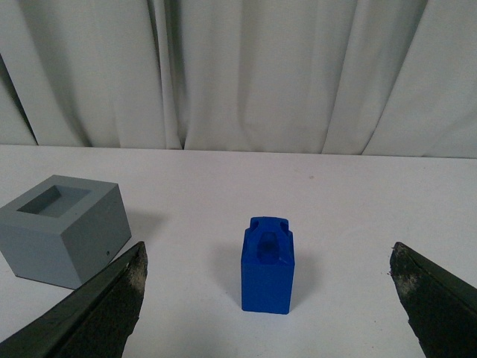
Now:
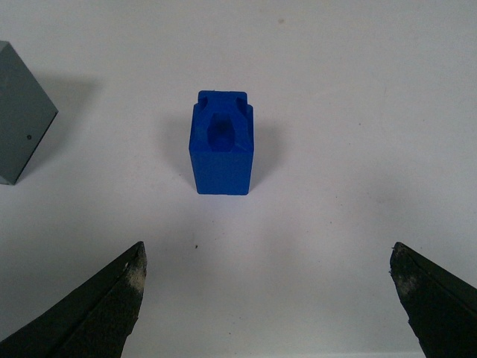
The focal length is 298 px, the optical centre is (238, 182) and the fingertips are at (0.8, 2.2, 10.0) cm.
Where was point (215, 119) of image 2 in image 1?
[263, 238]
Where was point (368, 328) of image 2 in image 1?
out of view
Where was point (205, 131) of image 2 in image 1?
[255, 246]
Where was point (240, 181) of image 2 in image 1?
[282, 297]
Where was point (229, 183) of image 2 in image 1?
[271, 298]
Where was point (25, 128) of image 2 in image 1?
[108, 245]
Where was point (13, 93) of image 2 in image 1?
[109, 218]
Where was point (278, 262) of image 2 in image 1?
out of view
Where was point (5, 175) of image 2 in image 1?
[81, 277]
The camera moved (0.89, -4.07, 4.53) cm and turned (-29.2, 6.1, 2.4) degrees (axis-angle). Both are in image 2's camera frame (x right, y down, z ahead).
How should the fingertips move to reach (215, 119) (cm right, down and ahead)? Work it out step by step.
Same point in image 1: (263, 238)
Lens distortion: small
Corrected for the turn = (263, 238) rotated by (29.2, -6.1, -2.4) degrees = (230, 81)
Shift in y = 81 - 119 = -38 px
Pixels from centre = 81 - 182 = -101 px
Depth = (focal length * move down - pixels from centre * move ahead) / shift = (298 * (-4.07) - (-101) * 4.53) / (-38) = (-1212.86 - (-457.53)) / (-38) = -755.33 / (-38) = 19.9 cm
Right of the camera = (x - centre x) * depth / focal length = (215 - 238) * 19.9 / 298 = -1.5 cm
Down from the camera = (y - centre y) * depth / focal length = (119 - 182) * 19.9 / 298 = -4.2 cm
From the fingertips = (right, down, depth) - fingertips = (-1.5, -4.2, 19.9) - (0.8, 2.2, 10.0) = (-2.3, -6.4, 9.9) cm
Between the fingers? no
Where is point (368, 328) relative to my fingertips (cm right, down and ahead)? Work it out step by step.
Same point in image 1: out of view, so can't triangulate
Depth: about 21.2 cm
Right of the camera = (x - centre x) * depth / focal length = (368 - 238) * 21.2 / 298 = 9.2 cm
Down from the camera = (y - centre y) * depth / focal length = (328 - 182) * 21.2 / 298 = 10.4 cm
From the fingertips = (right, down, depth) - fingertips = (9.2, 10.4, 21.2) - (0.8, 2.2, 10.0) = (8.4, 8.2, 11.2) cm
Between the fingers? no
